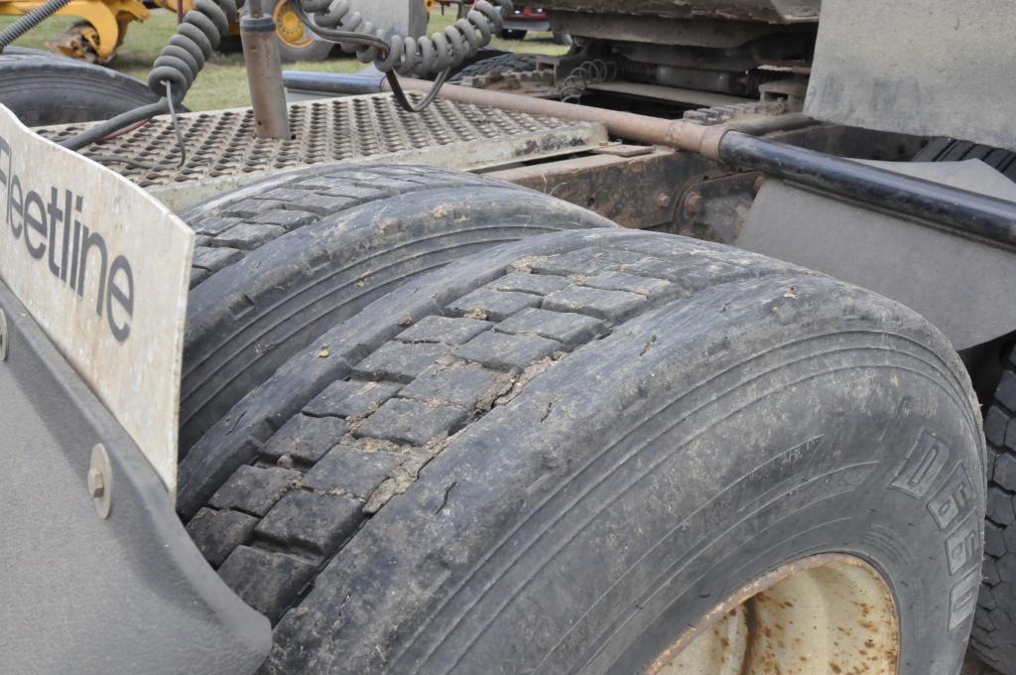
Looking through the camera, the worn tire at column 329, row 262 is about 1.61 m away.
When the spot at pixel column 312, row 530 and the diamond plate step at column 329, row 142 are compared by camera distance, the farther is the diamond plate step at column 329, row 142.
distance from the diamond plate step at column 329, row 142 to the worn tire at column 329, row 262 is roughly 0.73 m
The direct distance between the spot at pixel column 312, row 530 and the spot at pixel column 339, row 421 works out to 0.12 m.
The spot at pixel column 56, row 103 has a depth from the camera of 2.91 m.
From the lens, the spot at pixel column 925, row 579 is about 1.55 m away.
